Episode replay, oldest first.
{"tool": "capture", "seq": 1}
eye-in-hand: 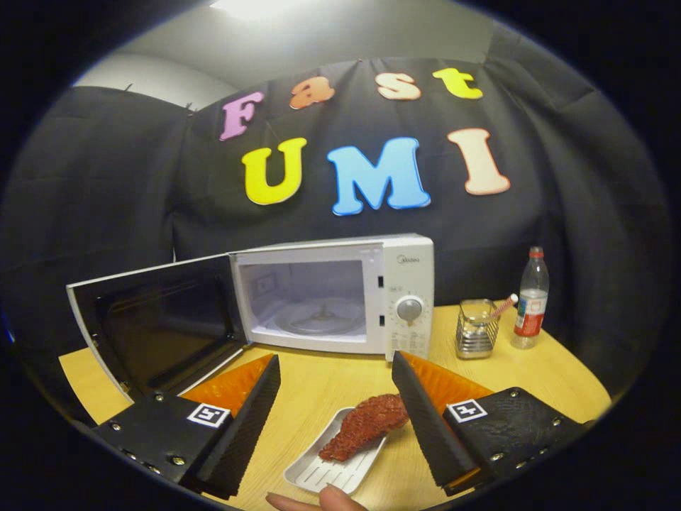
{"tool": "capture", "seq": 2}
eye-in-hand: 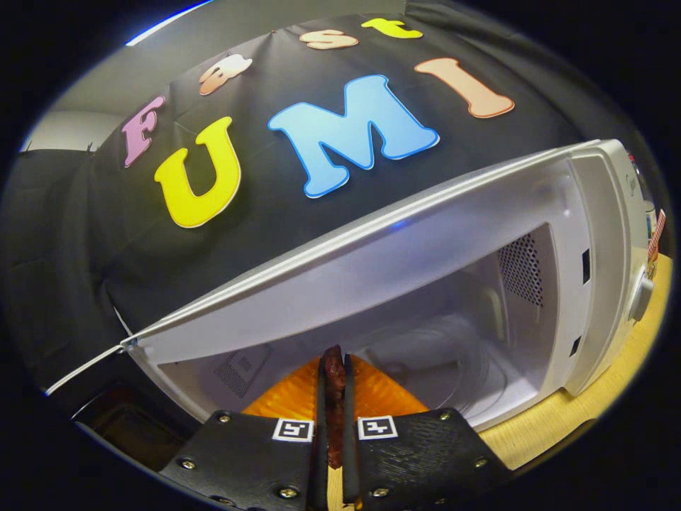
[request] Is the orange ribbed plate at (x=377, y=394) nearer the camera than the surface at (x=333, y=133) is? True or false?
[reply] True.
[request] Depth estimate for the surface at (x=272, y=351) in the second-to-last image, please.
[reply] ~43.9cm.
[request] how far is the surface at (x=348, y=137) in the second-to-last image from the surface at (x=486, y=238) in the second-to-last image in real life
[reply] ~63.4cm.
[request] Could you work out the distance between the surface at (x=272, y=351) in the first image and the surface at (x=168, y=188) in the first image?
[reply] ~109.4cm.
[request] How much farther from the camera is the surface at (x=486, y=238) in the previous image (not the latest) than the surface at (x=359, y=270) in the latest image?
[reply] 50.7cm.
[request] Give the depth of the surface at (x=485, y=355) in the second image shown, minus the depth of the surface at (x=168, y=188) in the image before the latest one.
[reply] -71.3cm.
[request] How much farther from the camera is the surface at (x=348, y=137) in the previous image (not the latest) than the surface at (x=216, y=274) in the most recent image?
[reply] 27.2cm.
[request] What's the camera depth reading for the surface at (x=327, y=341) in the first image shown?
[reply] ~40.3cm.
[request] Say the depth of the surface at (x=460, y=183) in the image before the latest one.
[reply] ~64.6cm.
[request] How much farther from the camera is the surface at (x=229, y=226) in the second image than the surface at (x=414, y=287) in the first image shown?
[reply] 17.0cm.
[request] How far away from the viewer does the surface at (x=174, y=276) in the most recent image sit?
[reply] ~51.9cm.
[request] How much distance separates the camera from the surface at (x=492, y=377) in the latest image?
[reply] ~17.0cm.
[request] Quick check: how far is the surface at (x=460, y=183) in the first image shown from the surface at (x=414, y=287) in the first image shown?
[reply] ~53.0cm.
